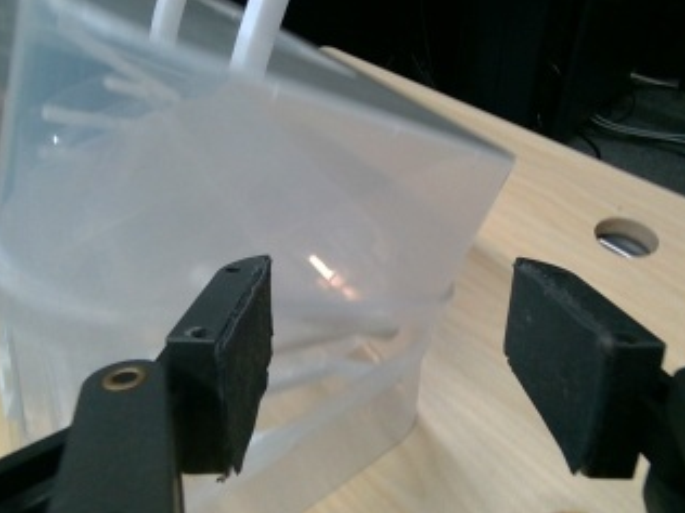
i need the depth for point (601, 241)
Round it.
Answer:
16 inches
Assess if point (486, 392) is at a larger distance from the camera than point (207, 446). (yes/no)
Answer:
yes
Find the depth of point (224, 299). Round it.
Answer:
3 inches
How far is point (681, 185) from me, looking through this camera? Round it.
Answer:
57 inches
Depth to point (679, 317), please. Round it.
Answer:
13 inches
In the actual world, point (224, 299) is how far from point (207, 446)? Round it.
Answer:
1 inch
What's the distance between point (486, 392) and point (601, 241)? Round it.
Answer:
8 inches
